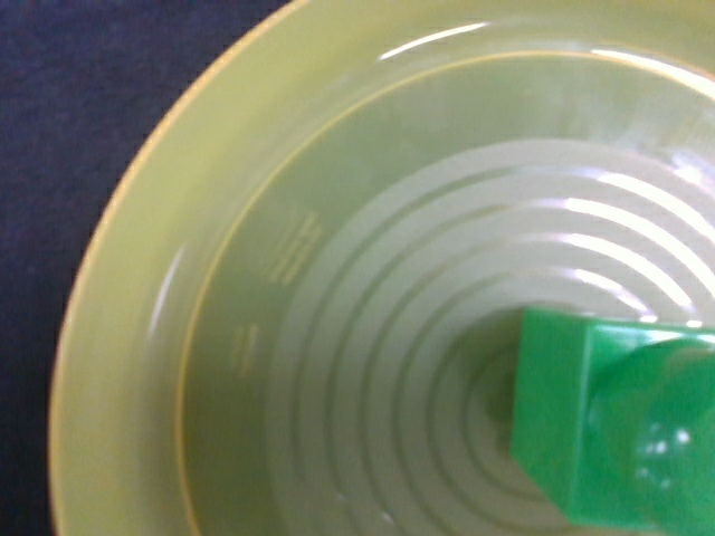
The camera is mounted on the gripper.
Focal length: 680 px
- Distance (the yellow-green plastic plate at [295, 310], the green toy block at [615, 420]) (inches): 2.7
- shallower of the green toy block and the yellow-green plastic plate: green toy block
